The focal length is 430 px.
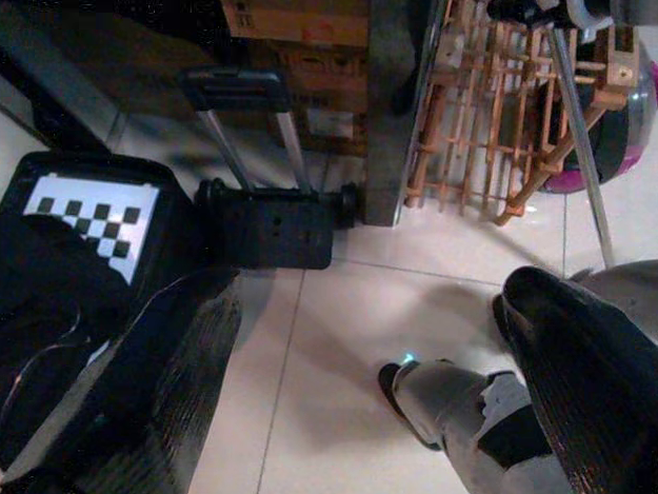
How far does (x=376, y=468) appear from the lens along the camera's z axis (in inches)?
29.97

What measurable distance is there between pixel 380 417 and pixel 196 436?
2.545ft

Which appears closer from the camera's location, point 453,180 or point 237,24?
point 237,24

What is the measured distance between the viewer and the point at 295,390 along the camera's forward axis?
0.819 m

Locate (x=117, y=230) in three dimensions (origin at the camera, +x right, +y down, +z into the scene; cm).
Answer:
(-36.2, -2.9, 73.3)

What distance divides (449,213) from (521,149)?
18.6cm

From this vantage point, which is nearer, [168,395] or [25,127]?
[168,395]

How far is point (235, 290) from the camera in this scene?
9.4 centimetres

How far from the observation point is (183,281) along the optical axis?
3.46 inches

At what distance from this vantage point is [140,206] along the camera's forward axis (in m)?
0.739

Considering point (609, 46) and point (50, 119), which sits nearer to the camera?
point (609, 46)

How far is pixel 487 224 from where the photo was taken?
877 millimetres

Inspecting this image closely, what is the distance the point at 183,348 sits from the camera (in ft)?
0.221

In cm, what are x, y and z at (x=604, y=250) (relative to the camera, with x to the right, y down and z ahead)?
(45.0, 0.5, 68.4)

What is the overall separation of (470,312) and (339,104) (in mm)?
470

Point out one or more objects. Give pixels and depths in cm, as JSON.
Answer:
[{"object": "slanted pole", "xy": [581, 143], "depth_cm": 57.7}]

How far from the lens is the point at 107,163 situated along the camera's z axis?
0.773 metres

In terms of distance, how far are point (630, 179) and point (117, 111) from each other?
3.754 feet
